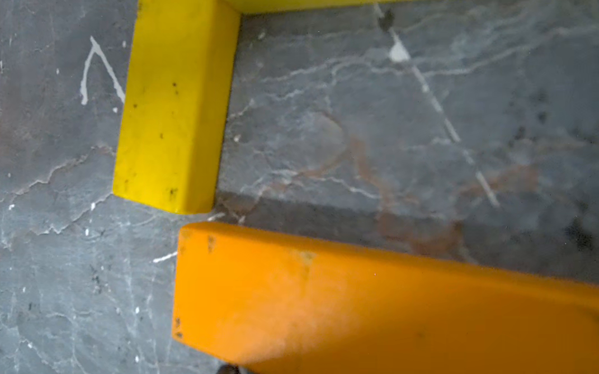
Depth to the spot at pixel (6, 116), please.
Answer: ~6.4 inches
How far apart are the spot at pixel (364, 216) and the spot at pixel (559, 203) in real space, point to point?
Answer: ~1.4 inches
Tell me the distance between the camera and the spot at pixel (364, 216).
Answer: ~3.5 inches
